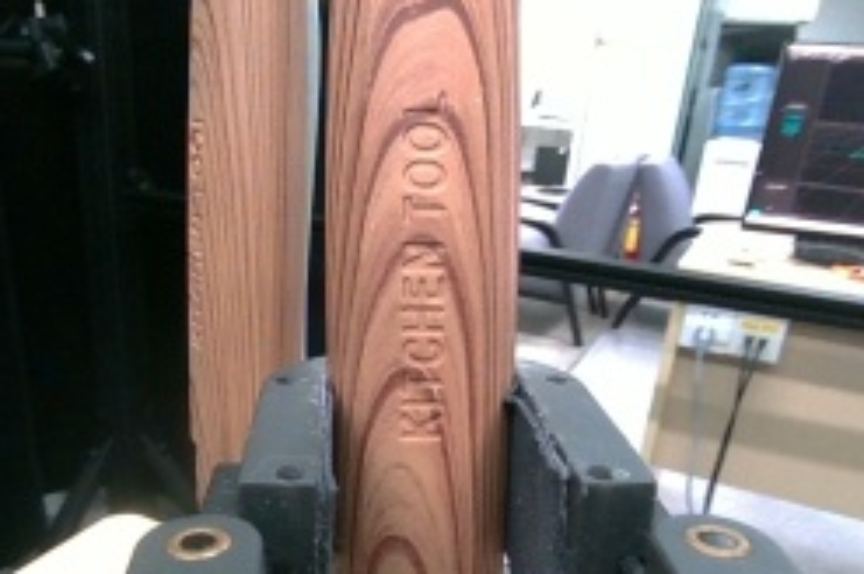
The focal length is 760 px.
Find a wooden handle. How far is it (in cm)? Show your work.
Position in the image: (421, 99)
Opposite edges: (330, 350), (512, 350)
Size in pixels = 512 − 330 = 182 px
Actual size ≈ 2.3 cm
Distance from the camera = focal length × actual size ÷ size in pixels = 760 × 2.3 ÷ 182 = 9.6 cm
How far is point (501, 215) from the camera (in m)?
0.091
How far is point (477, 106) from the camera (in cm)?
8.8
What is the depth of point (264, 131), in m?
0.122
